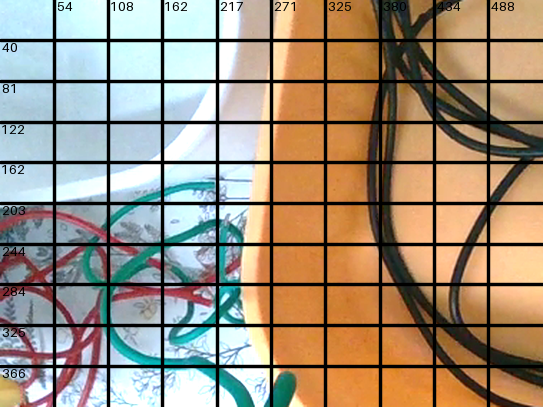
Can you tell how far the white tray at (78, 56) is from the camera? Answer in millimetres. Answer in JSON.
{"estimate_mm": 292}

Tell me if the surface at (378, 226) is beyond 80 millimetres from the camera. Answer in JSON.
{"estimate": true}

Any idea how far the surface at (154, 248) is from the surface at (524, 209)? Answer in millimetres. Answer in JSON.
{"estimate_mm": 158}

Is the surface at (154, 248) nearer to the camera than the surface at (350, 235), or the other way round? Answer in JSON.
{"estimate": "surface at (350, 235)"}

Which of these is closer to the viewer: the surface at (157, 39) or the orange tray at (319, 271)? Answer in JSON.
{"estimate": "orange tray at (319, 271)"}

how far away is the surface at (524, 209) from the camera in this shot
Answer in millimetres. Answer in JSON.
{"estimate_mm": 181}

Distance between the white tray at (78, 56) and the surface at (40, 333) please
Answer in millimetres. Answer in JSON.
{"estimate_mm": 149}

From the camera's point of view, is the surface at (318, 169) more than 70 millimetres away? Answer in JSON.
{"estimate": true}

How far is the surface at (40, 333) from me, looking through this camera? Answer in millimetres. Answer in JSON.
{"estimate_mm": 298}

